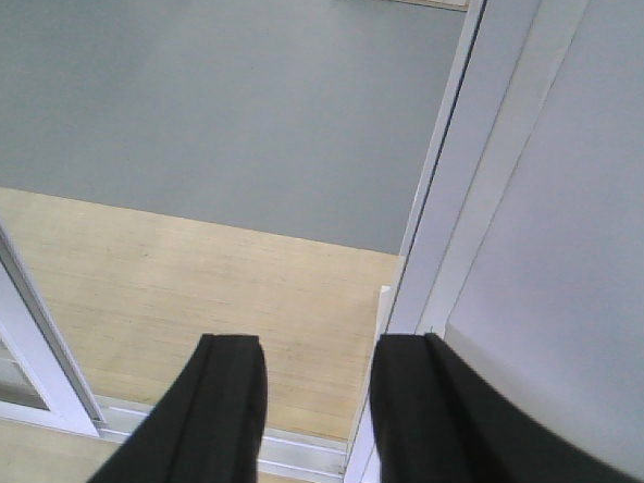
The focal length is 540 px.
- How far is the point at (217,197) from me, looking through this camera? Measure in centimeters. Tell me briefly.
- Close to 153.5 cm.
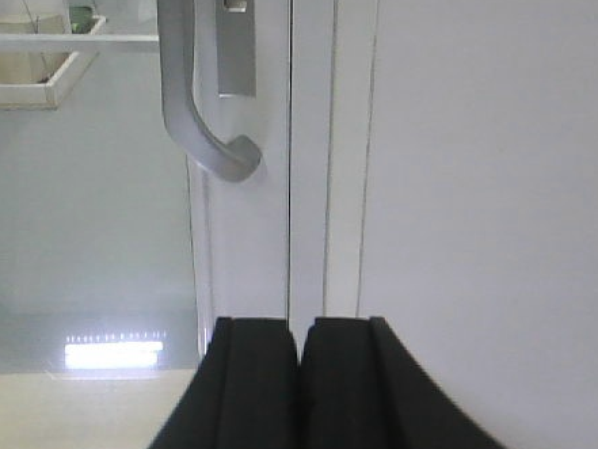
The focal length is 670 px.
- How far is the point at (506,223) from me, looking through this camera? Measure in centimeters. Tell me briefly.
- Close to 58.3 cm.
